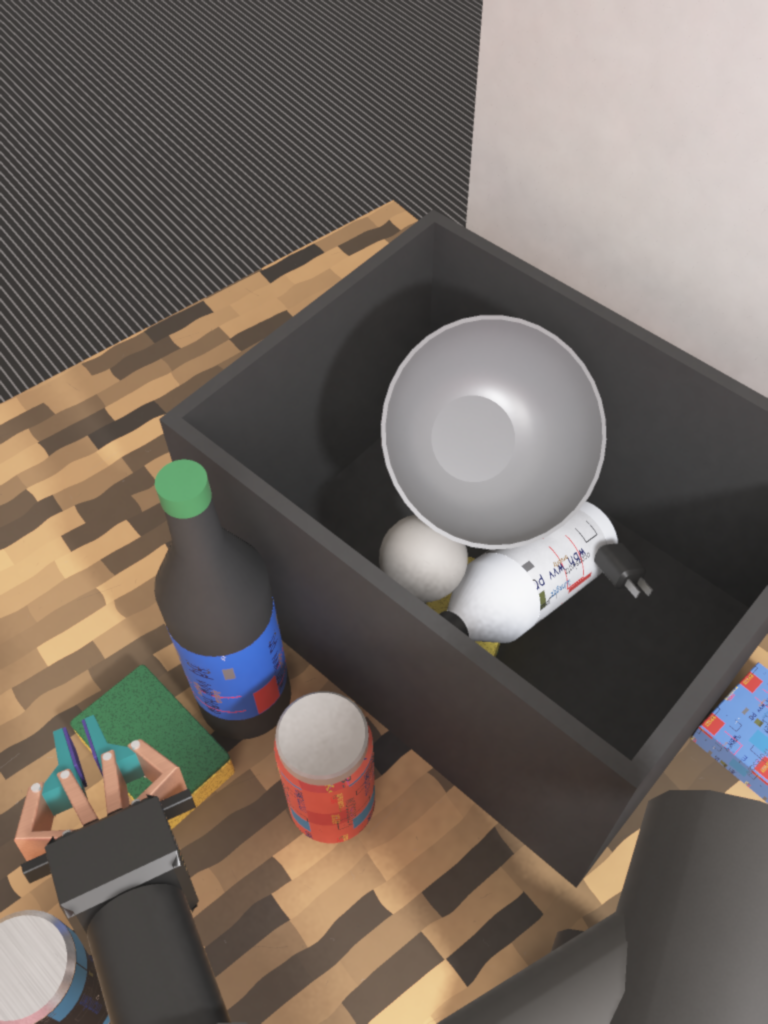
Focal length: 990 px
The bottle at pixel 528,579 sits 745 mm from the camera.
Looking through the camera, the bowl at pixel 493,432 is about 769 mm away.
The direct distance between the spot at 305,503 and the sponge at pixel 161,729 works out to 256 mm.
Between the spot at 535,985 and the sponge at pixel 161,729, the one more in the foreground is the spot at 535,985.
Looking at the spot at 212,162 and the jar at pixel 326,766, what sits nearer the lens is the jar at pixel 326,766.
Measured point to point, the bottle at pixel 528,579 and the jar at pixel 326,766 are 212 mm apart.
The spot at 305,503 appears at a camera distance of 924 mm.
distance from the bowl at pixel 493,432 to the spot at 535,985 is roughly 469 mm
